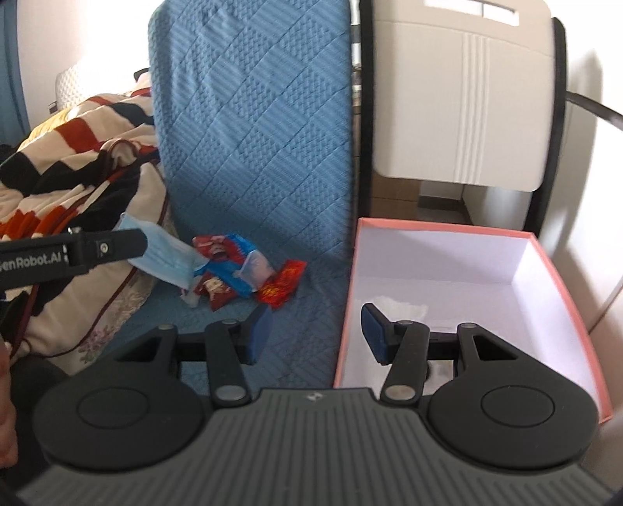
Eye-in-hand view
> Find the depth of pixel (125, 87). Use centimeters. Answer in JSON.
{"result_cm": 115.8}
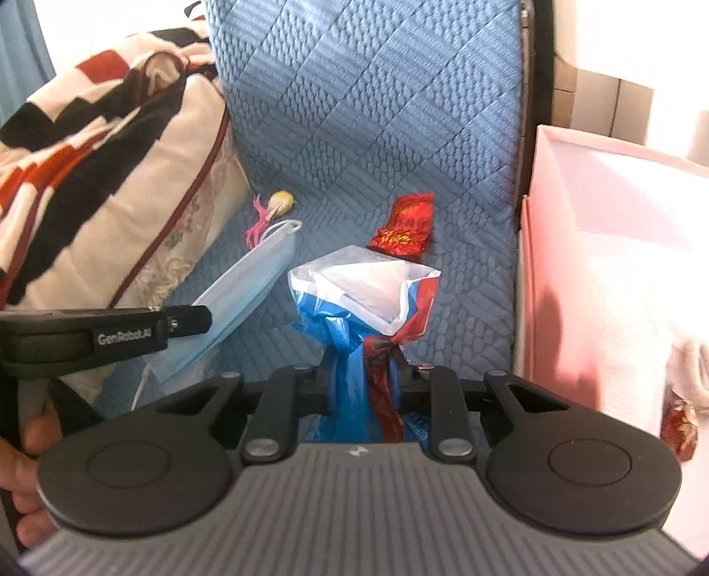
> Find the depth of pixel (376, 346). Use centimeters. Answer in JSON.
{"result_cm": 12.2}
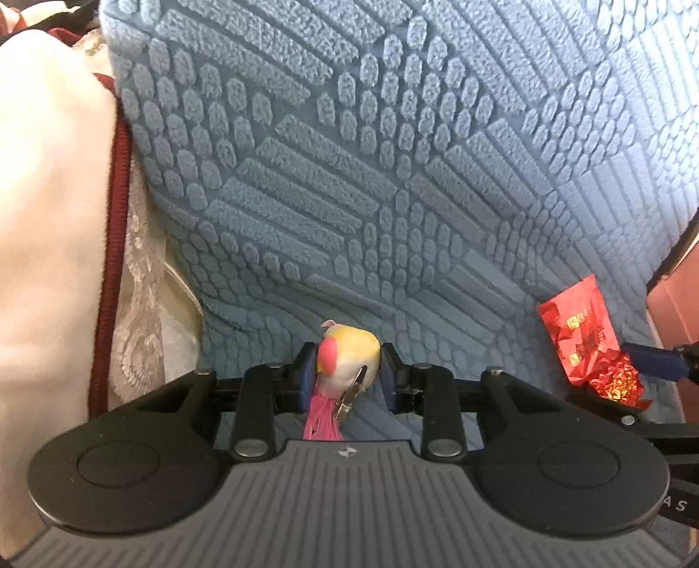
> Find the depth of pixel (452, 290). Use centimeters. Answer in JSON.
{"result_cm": 15.3}
